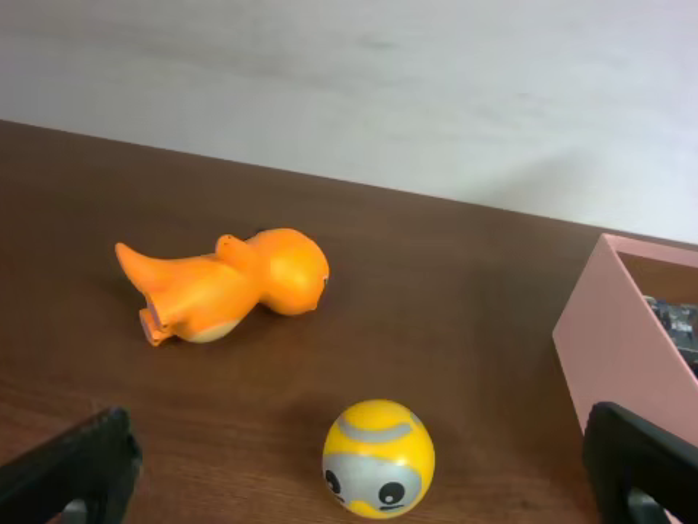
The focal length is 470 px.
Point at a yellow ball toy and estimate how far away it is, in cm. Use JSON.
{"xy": [378, 457], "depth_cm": 22.5}
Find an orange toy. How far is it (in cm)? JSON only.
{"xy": [204, 290], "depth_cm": 30.6}
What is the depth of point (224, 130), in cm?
60.9
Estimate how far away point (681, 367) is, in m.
0.239
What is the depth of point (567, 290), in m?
0.479
